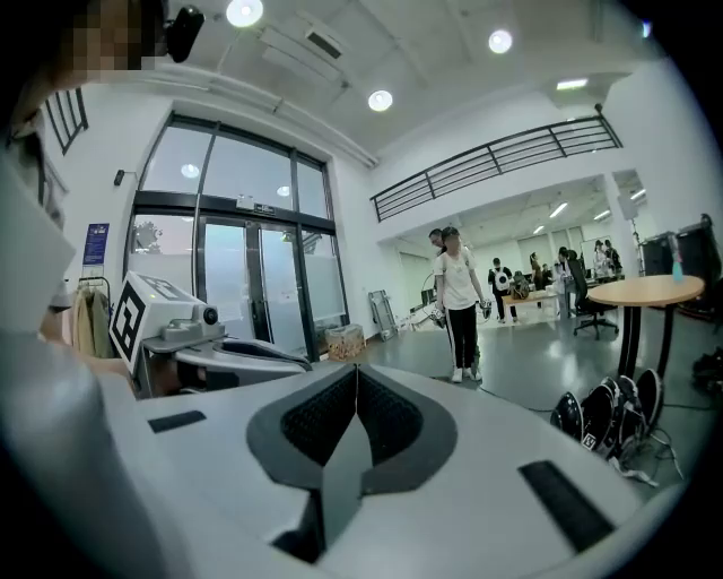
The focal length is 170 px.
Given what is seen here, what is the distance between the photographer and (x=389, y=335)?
3824mm

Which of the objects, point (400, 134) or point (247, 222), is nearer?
point (247, 222)

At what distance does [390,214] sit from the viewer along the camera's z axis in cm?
416.2

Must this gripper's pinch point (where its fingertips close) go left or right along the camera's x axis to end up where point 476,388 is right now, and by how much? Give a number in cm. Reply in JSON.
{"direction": "right", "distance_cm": 114.8}

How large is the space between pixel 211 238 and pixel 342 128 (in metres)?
3.86

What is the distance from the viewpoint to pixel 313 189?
3.48m

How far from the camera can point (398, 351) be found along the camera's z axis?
9.276ft

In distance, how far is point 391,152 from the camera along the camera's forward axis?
390.9cm

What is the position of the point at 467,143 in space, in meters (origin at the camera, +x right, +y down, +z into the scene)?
(2.397, -3.056, 2.698)

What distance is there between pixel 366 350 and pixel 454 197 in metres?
3.56

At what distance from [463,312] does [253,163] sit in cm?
400.6

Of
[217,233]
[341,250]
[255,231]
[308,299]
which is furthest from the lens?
[341,250]

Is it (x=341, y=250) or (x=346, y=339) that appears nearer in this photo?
(x=346, y=339)

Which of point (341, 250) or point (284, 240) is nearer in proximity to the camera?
point (284, 240)

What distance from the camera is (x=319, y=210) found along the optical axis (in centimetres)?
351.5

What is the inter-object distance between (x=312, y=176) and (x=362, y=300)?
301.9 cm

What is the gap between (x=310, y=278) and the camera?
3133 mm

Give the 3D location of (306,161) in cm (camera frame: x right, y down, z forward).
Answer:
(-115.4, -284.9, 339.9)

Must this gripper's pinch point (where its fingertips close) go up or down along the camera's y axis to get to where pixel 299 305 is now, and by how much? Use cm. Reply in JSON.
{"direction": "down", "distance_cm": 32.8}

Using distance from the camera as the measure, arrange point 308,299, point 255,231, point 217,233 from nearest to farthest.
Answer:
1. point 217,233
2. point 255,231
3. point 308,299

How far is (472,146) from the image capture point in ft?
8.64

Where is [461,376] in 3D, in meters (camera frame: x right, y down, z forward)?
(1.143, 1.003, 1.565)

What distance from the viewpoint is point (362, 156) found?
156.52 inches

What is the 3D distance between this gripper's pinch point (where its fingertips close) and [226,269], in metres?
2.68

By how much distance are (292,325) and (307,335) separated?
354mm

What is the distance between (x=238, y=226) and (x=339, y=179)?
2.48 meters

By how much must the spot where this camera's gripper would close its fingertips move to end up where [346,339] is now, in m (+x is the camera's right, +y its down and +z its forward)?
(-0.172, 0.913, 2.768)
